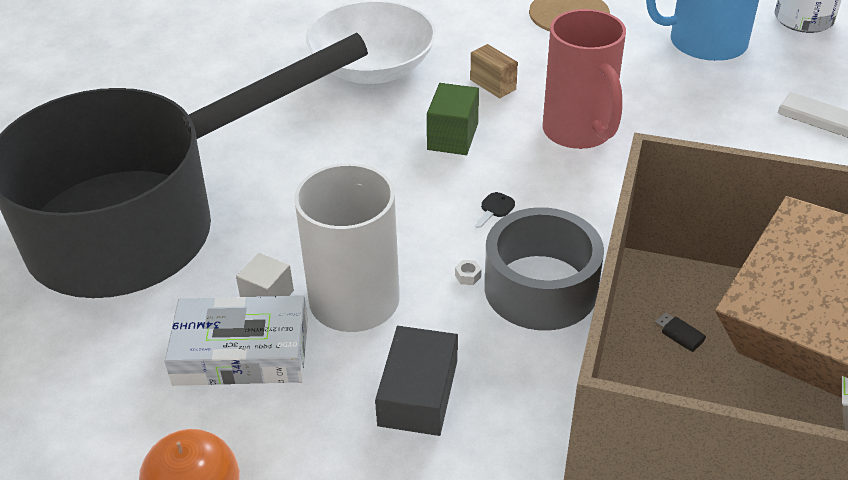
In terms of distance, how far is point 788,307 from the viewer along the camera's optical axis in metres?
0.658

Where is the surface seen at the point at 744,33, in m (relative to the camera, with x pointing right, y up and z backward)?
(0.340, 0.219, -1.057)

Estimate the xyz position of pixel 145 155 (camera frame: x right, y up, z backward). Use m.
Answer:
(-0.260, 0.079, -0.932)

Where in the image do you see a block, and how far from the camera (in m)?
(265, 278), 0.800 m

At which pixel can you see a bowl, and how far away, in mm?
(381,35), 1099 mm

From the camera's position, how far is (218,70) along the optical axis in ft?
3.524

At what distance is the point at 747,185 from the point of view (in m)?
0.780

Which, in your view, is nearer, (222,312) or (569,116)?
(222,312)

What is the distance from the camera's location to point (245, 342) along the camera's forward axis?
2.470 feet

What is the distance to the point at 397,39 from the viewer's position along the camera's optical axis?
109.4cm

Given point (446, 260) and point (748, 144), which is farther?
point (748, 144)

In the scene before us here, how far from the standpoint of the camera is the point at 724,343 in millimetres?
779

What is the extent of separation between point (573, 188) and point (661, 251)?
0.112 metres

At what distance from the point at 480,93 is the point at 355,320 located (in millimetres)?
346

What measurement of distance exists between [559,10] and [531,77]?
0.443 ft

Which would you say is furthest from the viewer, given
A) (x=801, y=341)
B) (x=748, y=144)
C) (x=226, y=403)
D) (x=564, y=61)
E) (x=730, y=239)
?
(x=748, y=144)

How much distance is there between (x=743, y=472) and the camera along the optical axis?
61.7 cm

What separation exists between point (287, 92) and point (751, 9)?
50.2 cm

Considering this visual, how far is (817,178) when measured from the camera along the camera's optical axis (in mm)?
758
